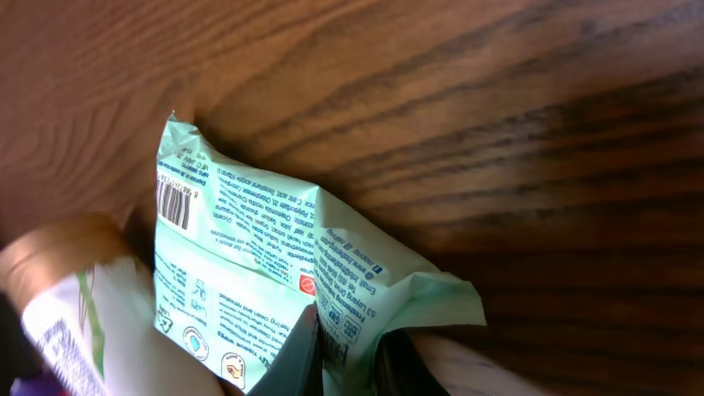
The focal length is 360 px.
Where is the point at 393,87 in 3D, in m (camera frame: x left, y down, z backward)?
(-0.012, -0.029, -0.095)

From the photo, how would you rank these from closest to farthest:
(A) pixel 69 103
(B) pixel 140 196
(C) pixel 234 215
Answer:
(C) pixel 234 215 < (B) pixel 140 196 < (A) pixel 69 103

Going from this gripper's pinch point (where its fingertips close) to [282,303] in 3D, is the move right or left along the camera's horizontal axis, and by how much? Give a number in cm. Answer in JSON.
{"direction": "left", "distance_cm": 1.8}

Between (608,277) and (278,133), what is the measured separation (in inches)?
3.86

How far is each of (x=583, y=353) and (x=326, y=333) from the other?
5.8cm

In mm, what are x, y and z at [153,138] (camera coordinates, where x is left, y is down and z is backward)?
(90, -27, -164)

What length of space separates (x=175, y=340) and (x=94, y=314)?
0.03m

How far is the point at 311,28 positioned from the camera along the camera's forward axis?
106 mm

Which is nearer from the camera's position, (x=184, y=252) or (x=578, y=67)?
(x=578, y=67)

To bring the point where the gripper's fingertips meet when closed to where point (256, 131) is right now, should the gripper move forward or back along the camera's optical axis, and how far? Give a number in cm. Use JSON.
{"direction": "forward", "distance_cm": 3.1}

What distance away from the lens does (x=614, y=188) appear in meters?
0.07

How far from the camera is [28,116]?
0.25m

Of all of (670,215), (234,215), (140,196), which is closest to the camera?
(670,215)

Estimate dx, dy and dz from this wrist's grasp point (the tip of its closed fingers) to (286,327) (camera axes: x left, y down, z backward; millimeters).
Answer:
(17, 2, -5)

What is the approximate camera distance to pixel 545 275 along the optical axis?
0.266 ft

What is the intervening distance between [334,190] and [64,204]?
0.755 ft

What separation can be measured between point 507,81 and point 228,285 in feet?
0.32

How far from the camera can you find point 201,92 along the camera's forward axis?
0.457 feet

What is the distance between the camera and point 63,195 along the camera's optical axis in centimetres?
23.8

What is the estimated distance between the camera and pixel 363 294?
3.06 inches

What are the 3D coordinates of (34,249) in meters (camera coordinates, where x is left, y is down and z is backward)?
(0.122, 0.021, -0.137)

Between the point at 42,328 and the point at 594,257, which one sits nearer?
the point at 594,257

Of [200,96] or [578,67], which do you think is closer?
[578,67]

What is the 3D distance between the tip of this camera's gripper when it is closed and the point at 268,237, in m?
0.03

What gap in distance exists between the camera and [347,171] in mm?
107

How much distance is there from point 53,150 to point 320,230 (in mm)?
245

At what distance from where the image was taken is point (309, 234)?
3.61 inches
